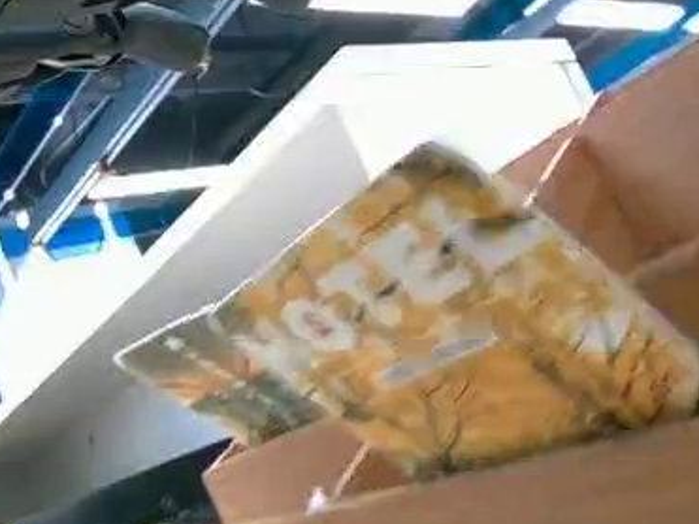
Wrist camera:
[request] What's the z-distance of the spot at pixel (21, 287) from the camera?
[reply] Roughly 411 cm.
[request] Say the depth of the spot at pixel (302, 138).
[reply] Roughly 43 cm.
[request] please estimate depth for the spot at pixel (228, 127)
[reply] Roughly 399 cm.
[request] What's the z-distance of the spot at pixel (430, 325) from the camera?
[reply] Roughly 9 cm.
